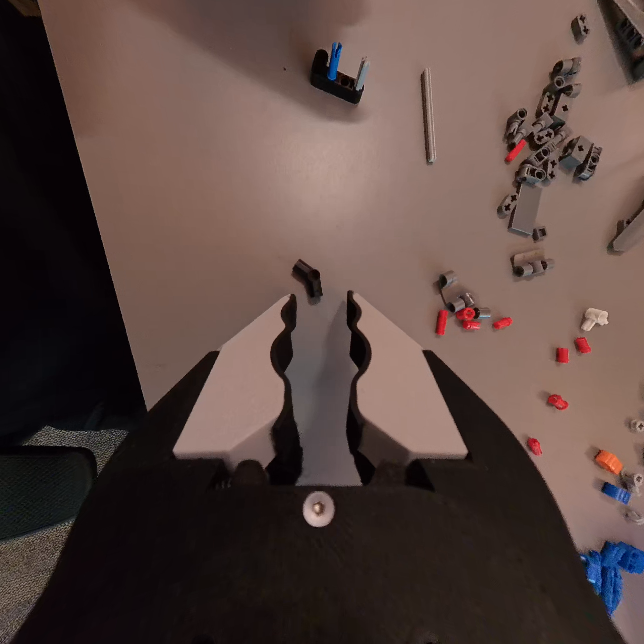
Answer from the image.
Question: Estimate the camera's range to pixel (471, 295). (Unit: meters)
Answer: It's 0.164 meters away.

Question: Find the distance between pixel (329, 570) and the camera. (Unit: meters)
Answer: Estimated at 0.042 meters.

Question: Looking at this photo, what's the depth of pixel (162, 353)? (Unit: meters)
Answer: It's about 0.146 meters away.

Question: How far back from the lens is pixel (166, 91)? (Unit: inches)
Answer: Its depth is about 5.8 inches.

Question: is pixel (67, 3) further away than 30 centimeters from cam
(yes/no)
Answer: No

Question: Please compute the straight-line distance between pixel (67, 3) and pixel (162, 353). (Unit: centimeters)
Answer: Estimated: 18.7 centimeters.

